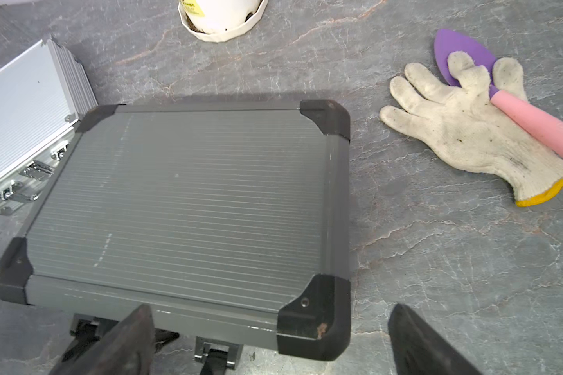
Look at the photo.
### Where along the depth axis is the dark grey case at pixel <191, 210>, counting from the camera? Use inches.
9.9 inches.

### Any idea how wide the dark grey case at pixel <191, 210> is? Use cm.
21.6 centimeters.

